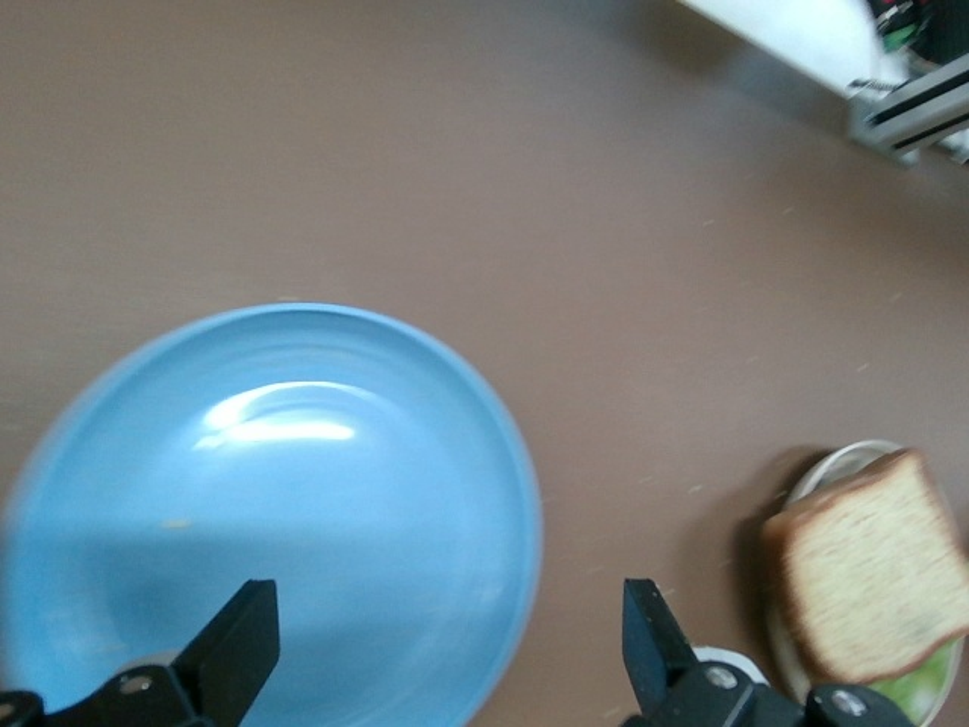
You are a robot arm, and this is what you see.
**Question:** the 3d offset from hand to the blue plate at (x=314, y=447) in hand frame
1: right 7 cm; down 2 cm; forward 9 cm 2: left 7 cm; up 2 cm; forward 9 cm 3: left 7 cm; down 2 cm; forward 9 cm 4: right 7 cm; up 2 cm; forward 9 cm
**Answer:** 2

**Question:** Estimate how far the slice sits to the left or right of the gripper tips.
1: right 24 cm 2: left 24 cm
**Answer:** 1

**Question:** remaining end effector advance to the slice?
1: 19 cm 2: 10 cm 3: 6 cm 4: 33 cm
**Answer:** 1

